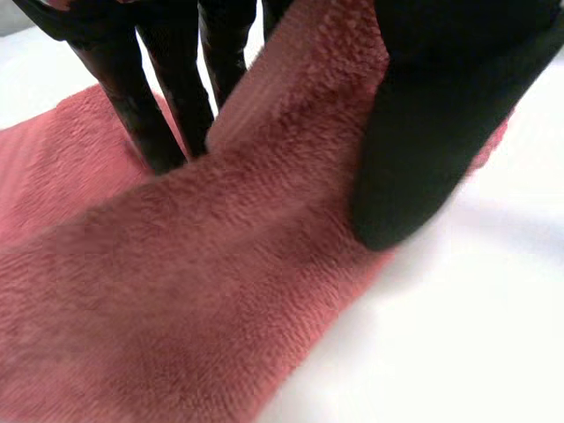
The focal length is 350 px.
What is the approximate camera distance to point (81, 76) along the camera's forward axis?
47.1 centimetres

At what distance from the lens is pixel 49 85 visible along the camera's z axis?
1.491 feet

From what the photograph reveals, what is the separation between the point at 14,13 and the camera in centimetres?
55.4

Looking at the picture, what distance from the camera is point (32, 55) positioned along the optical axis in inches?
19.90

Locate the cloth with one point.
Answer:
(177, 292)

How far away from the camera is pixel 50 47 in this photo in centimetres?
52.7
